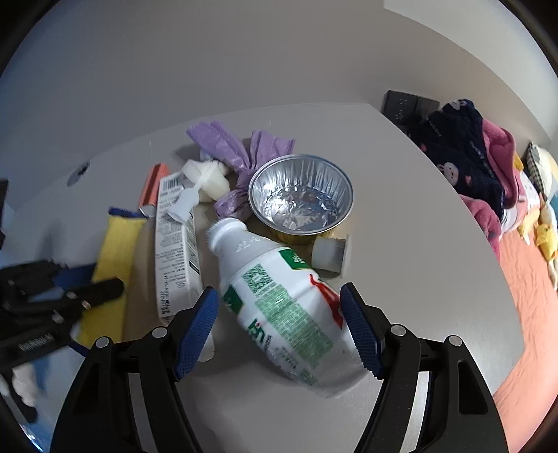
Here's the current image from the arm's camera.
> Can you tell how far the surface at 170,264 is from the camera?
[A] 13.7 centimeters
[B] 23.8 centimeters
[C] 41.2 centimeters
[A] 13.7 centimeters
> distance from camera to the surface at 427,230?
[A] 18.0 centimeters
[B] 12.8 centimeters
[A] 18.0 centimeters
> What's the depth to the surface at 113,330?
[A] 11.6 centimeters
[B] 20.9 centimeters
[A] 11.6 centimeters
